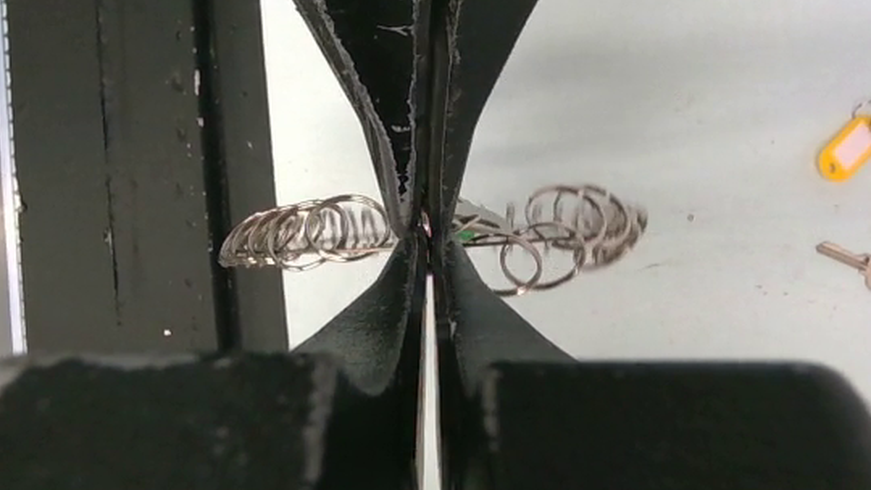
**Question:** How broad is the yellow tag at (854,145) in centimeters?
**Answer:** 2.3cm

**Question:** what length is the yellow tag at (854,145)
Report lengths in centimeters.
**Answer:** around 4.1cm

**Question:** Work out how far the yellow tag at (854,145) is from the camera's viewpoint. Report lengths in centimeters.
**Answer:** Depth: 36.9cm.

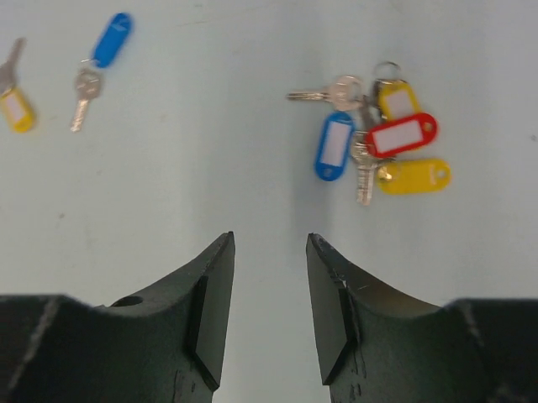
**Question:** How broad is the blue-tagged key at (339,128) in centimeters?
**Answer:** 2.2cm

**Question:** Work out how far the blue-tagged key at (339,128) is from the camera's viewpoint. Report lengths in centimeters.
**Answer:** Depth: 23.4cm.

